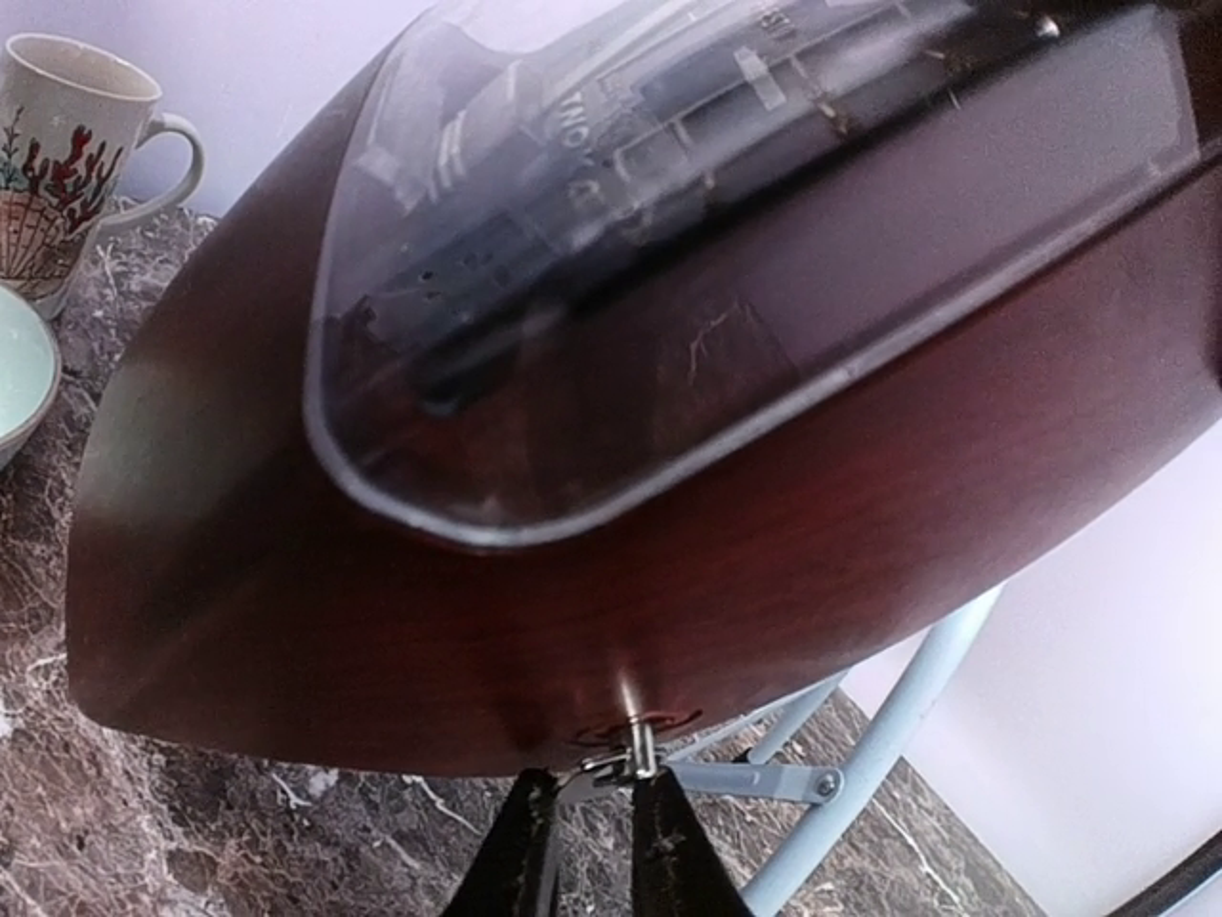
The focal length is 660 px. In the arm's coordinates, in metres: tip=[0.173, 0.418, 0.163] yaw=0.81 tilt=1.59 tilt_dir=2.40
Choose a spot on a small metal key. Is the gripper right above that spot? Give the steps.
Small metal key: pixel (631, 742)
Going straight down, the gripper lands at: (595, 793)
Gap right in the image ~ -0.005 m (as if seen from straight overhead; perspective puts the point's pixel right of the landing spot)
Gap up in the image ~ -0.002 m
Image right, in the arm's axes = (cos(yaw), sin(yaw)) = (cos(0.81), sin(0.81)) = (0.689, 0.724)
Image up, in the arm's axes = (-sin(yaw), cos(yaw)) = (-0.724, 0.689)
Move = gap right * image right + gap up * image up = -0.005 * (0.689, 0.724) + (-0.002) * (-0.724, 0.689) = (-0.002, -0.005) m
Goal = tip + move = (0.173, 0.418) + (-0.002, -0.005) = (0.171, 0.413) m
Length of the move = sqrt((-0.002)**2 + (-0.005)**2) = 0.005 m
Lined up (within 0.02 m)? 0.005 < 0.02, so yes
